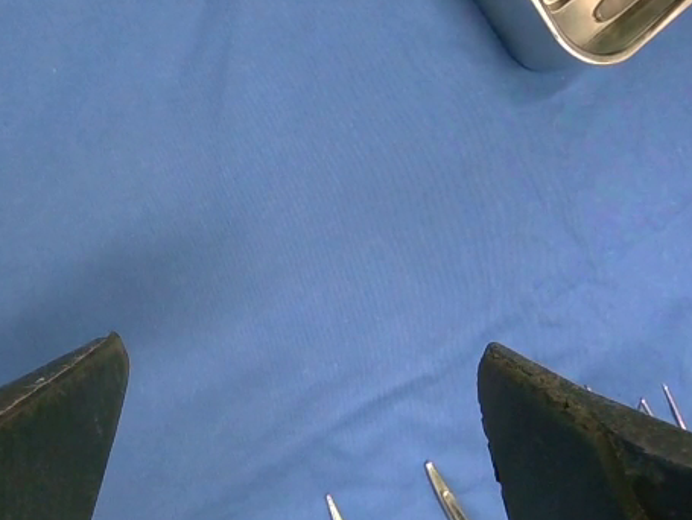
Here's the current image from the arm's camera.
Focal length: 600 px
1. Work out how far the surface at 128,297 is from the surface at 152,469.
80 millimetres
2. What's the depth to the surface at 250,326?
278 millimetres
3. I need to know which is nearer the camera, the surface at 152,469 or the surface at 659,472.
the surface at 659,472
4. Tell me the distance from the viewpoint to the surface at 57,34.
251 millimetres
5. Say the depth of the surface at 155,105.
264 millimetres
